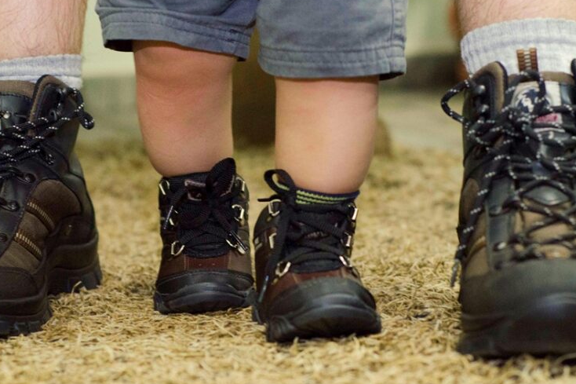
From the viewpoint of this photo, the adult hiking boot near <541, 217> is 0.80 metres away.
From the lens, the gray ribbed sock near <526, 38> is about 0.85 metres away.
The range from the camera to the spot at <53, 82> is 0.93 metres.
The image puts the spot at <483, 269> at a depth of 0.80 metres.
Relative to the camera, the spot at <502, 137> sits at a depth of 0.83 metres.
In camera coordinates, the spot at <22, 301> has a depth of 0.88 metres.
